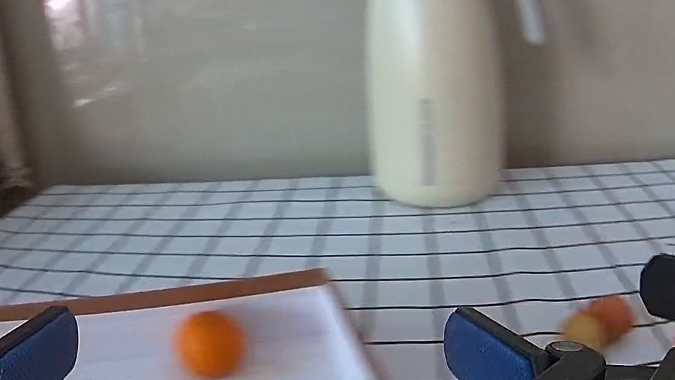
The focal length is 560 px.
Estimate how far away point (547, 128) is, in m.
0.602
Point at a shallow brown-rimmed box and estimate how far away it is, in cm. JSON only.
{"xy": [302, 279], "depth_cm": 33.1}
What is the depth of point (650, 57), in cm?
54.6
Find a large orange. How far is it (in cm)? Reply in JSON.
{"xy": [210, 344], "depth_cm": 30.2}
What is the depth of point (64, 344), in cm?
12.4
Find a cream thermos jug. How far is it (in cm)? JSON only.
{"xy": [436, 86], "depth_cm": 48.4}
